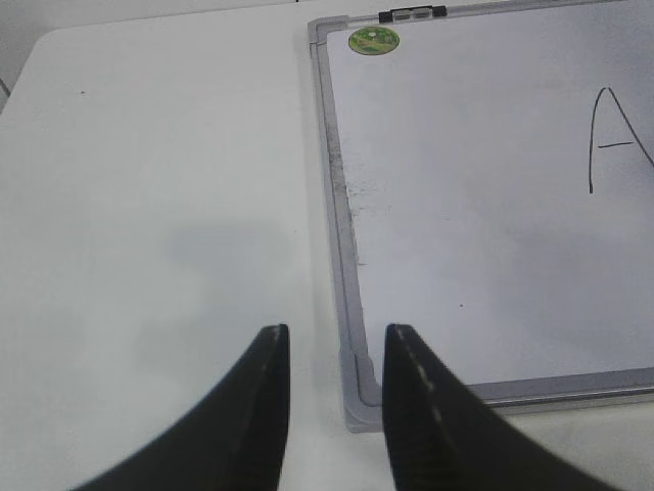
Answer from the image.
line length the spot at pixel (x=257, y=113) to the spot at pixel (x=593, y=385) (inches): 14
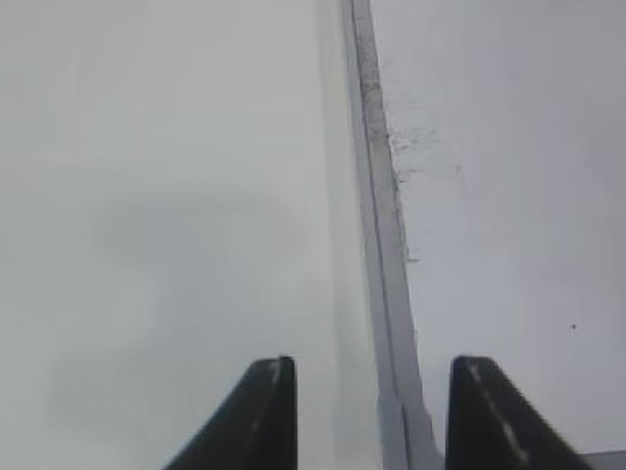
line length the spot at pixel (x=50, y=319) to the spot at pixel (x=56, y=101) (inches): 6
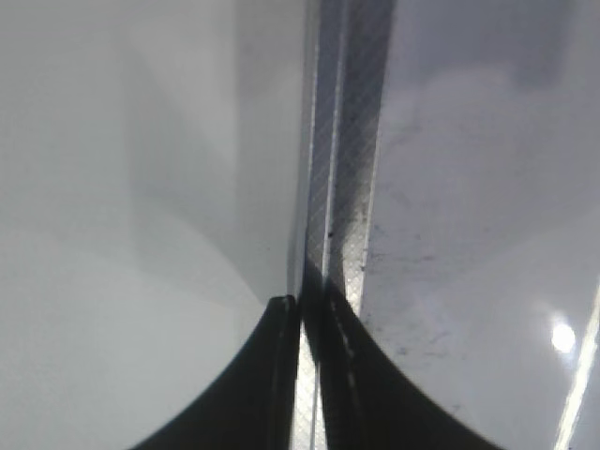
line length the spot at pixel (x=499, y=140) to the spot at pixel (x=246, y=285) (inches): 3
